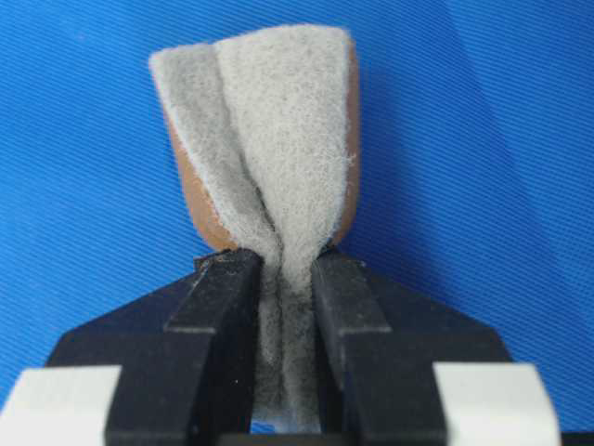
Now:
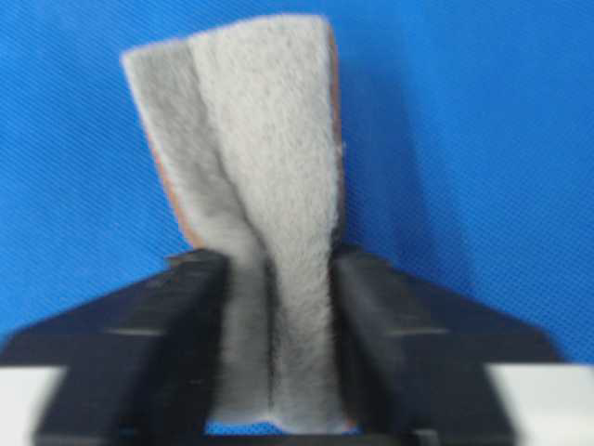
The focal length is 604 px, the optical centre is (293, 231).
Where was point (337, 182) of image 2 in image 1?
moved
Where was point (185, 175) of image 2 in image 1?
moved
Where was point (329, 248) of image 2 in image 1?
moved
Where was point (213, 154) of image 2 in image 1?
moved
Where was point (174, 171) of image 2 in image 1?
moved
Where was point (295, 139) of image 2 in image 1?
moved
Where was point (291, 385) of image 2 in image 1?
moved
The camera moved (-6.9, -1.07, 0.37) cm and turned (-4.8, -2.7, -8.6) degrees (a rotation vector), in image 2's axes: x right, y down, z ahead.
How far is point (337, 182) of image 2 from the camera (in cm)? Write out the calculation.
Match in image 1: it moved, so can't triangulate
Estimated depth ~ 15.2 cm
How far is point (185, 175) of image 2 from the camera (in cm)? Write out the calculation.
Match in image 1: it moved, so can't triangulate
Estimated depth ~ 15.6 cm
